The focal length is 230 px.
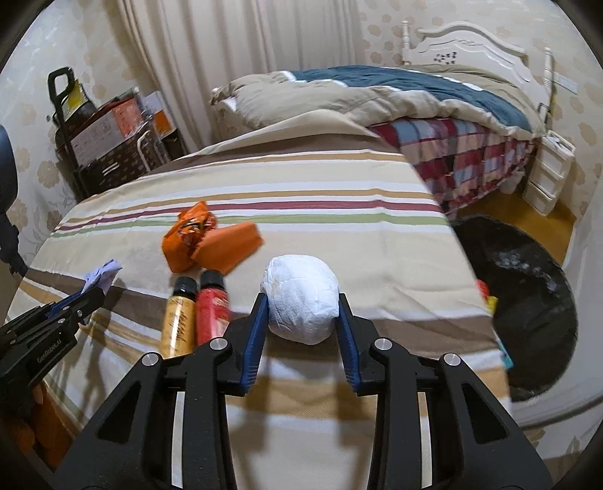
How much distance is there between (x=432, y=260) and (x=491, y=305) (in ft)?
0.75

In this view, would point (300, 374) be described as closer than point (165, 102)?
Yes

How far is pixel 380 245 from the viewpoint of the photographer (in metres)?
0.18

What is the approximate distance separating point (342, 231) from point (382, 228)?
0.04 meters

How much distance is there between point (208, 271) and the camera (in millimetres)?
159

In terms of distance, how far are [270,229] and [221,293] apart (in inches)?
3.34

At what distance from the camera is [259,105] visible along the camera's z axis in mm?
512

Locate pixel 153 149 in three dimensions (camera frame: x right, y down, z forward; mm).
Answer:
(-867, -549, 1074)

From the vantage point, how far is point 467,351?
0.353 feet

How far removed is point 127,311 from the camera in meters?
0.16

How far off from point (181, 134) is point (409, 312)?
198.4 cm

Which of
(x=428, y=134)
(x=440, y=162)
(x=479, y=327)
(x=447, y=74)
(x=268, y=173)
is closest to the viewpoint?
(x=479, y=327)

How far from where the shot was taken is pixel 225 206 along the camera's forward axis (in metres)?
0.25

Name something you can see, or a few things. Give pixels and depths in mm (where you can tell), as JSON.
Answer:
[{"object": "black bin bag", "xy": [528, 302]}, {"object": "orange crumpled wrapper", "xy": [205, 236], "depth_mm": 165}, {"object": "white paper wad", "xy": [302, 302], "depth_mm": 107}]

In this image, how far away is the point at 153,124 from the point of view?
3.871ft

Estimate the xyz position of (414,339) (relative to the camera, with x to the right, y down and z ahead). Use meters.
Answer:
(0.069, 0.059, 0.123)

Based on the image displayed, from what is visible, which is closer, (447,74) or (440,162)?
(440,162)

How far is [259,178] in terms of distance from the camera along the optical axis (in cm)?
28.3
